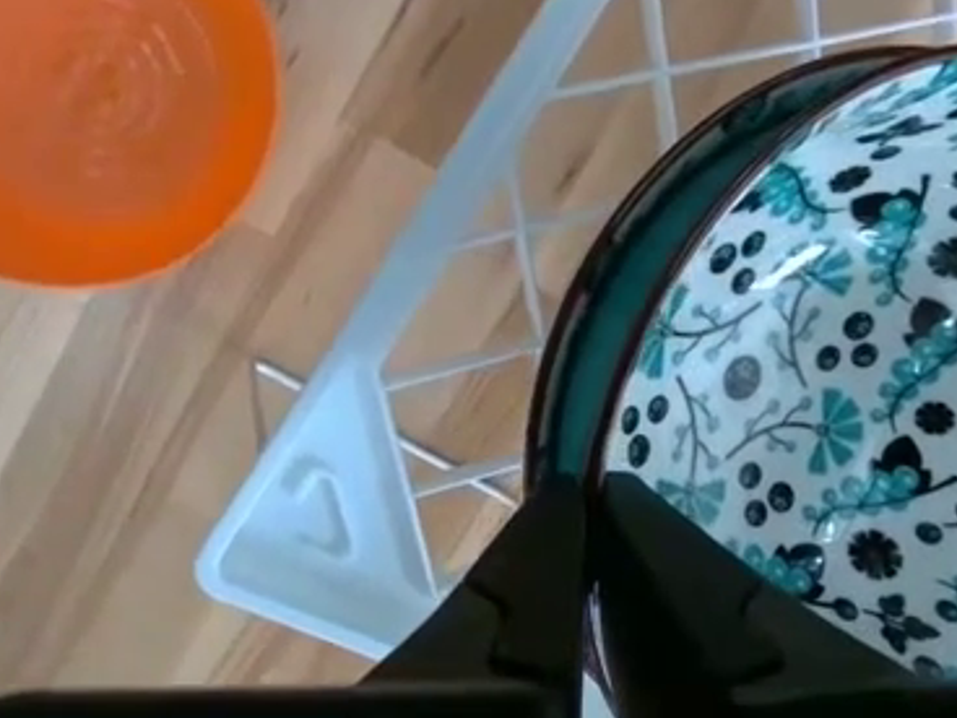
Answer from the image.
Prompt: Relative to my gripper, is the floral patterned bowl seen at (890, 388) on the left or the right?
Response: right

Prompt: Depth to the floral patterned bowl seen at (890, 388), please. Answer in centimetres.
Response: 17.0 cm

